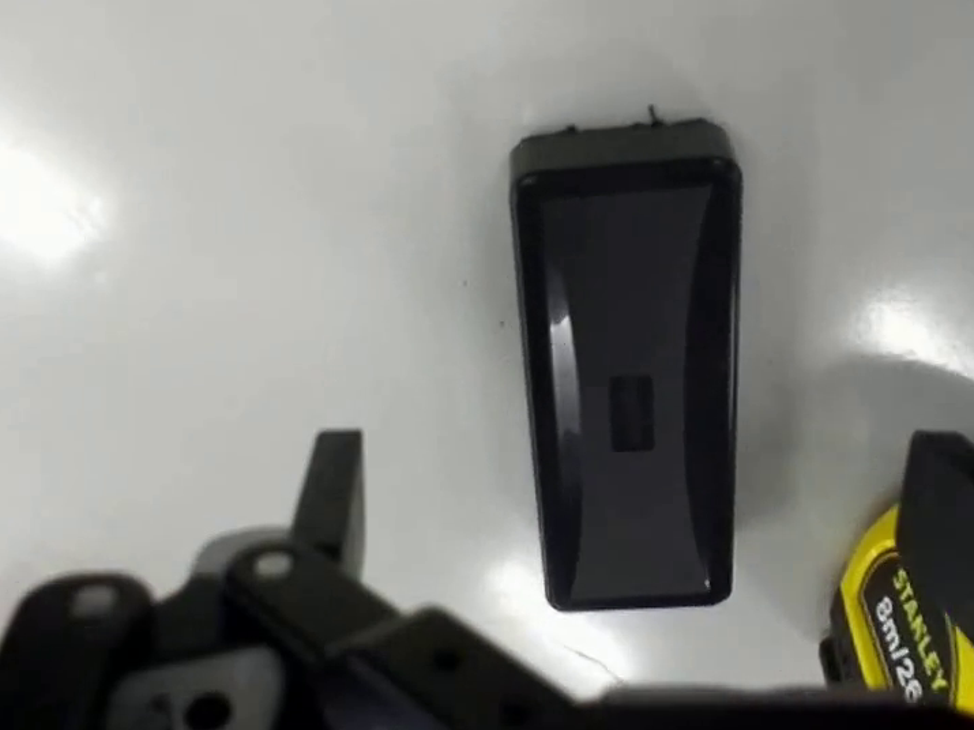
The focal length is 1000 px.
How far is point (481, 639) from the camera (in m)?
0.095
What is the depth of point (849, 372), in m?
0.253
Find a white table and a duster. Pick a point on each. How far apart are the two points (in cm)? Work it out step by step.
White table: at (175, 206), depth ≈ 24.7 cm
Duster: at (631, 369), depth ≈ 22.9 cm
Offset in the image plane ≈ 11.6 cm
Depth offset = 24.7 - 22.9 = 1.8 cm
Distance = √(offset in the image plane² + depth offset²) = √(11.6² + 1.8²) = 11.7 cm
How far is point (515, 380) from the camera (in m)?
0.263
